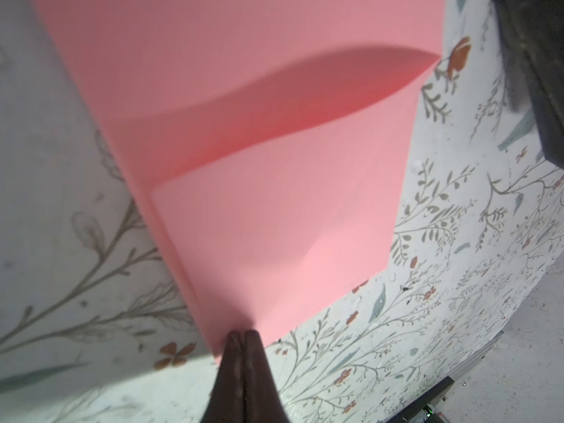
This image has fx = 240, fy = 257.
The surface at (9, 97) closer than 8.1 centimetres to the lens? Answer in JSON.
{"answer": true}
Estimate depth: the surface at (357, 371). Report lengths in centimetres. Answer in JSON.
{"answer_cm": 19.6}
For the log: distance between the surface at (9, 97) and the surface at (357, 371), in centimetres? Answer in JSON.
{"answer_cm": 23.5}
